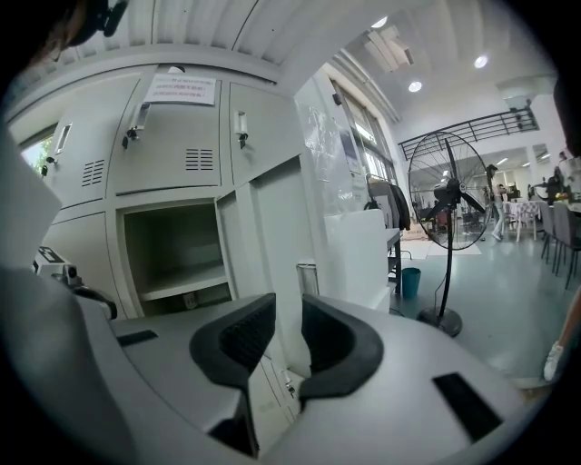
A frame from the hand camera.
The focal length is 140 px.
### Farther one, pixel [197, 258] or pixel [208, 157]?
pixel [197, 258]

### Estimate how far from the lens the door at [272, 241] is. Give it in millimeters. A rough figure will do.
216

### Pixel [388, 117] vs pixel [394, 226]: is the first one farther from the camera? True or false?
true

